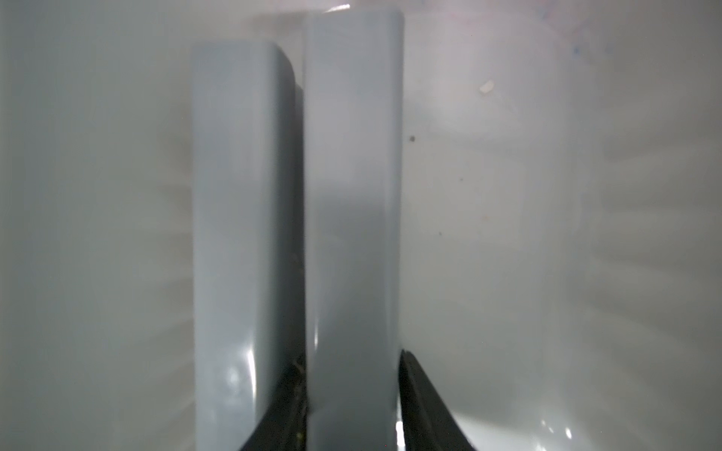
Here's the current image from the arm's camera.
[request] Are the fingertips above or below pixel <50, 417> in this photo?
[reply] In the photo, the fingertips are above pixel <50, 417>.
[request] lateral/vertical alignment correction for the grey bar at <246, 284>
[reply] Just 3.2 cm left and 4.0 cm up.
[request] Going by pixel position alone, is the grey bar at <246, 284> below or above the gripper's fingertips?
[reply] The grey bar at <246, 284> appears above the gripper's fingertips in the camera image.
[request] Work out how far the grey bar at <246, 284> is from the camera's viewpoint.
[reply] Roughly 7.3 cm from the viewpoint.
